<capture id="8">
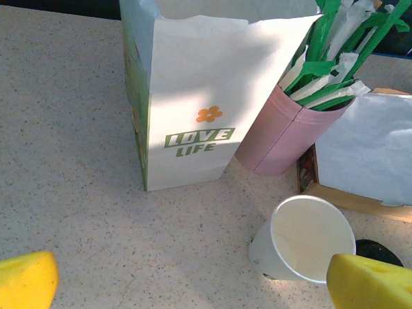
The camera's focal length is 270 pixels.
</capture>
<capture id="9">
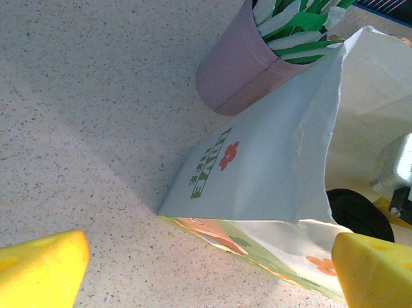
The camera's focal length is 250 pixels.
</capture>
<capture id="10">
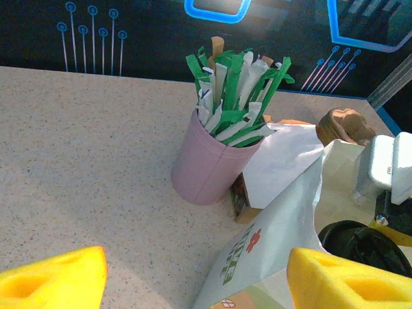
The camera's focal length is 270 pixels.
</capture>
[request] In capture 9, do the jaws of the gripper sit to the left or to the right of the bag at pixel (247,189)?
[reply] left
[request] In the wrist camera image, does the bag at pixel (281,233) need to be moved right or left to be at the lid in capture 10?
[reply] right
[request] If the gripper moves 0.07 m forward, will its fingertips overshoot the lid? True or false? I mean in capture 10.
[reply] false
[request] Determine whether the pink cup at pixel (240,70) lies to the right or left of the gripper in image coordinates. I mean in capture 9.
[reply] right
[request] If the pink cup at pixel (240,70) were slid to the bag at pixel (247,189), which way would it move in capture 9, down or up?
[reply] down
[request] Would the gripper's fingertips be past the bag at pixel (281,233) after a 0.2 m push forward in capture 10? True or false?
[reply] true
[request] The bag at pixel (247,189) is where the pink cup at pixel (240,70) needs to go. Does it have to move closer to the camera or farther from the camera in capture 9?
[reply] closer
